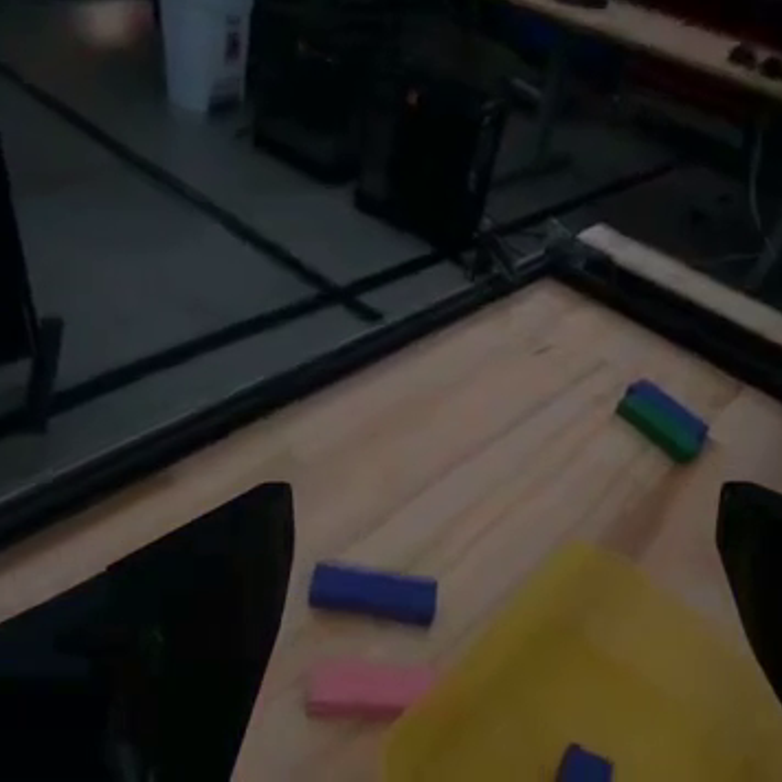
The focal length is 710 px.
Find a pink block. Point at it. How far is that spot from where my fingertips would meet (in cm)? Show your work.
Where the fingertips would meet: pixel (509, 517), depth ≈ 11.0 cm
Pink block: pixel (367, 693), depth ≈ 38.2 cm
Ahead = object depth − fingertip depth = 38.2 − 11.0 = 27.2 cm
Right of the fingertips ≈ -5.1 cm
Down from the fingertips ≈ 14.2 cm
Distance = √(ahead² + right² + down²) = √(27.2² + (-5.1)² + 14.2²) = 31.1 cm
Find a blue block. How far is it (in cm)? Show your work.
Position in the image: (374, 594)
Edge pixels: (309, 584), (435, 604)
Apparent size = √((435 − 309)² + (604 − 584)²) = 128 px
Actual size ≈ 7.7 cm
Depth = focal length × actual size / apparent size = 710 × 7.7 / 128 = 42.7 cm
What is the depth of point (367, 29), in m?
3.119
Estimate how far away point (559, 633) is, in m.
0.444
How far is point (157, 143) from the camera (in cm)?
301.7
